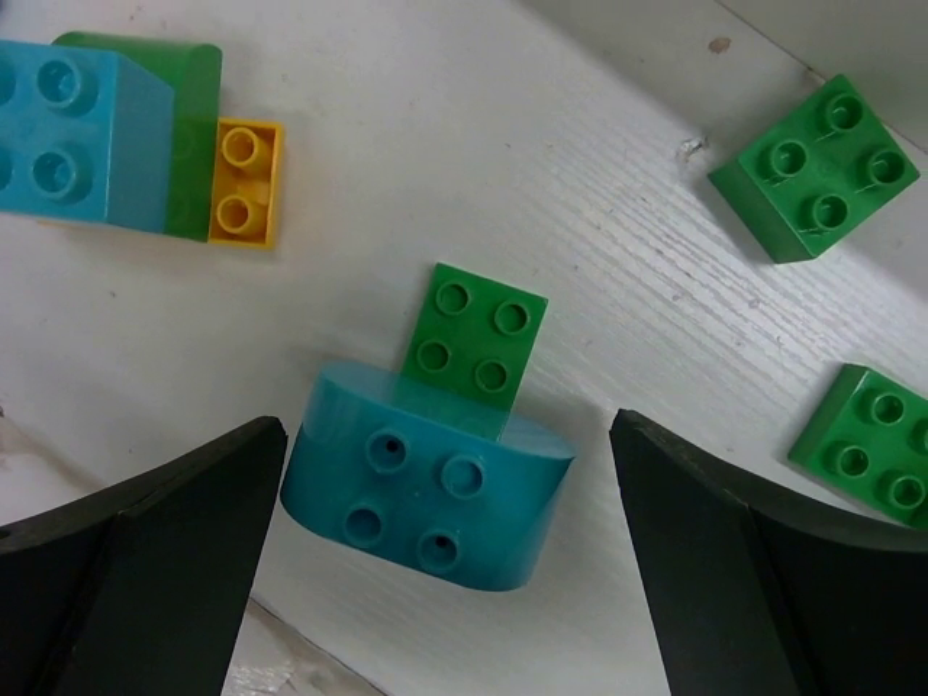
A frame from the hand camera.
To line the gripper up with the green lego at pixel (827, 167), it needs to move 3.6 in to the right.
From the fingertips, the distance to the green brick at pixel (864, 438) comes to 4.3 in.
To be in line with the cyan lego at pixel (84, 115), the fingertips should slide 2.5 in to the left.
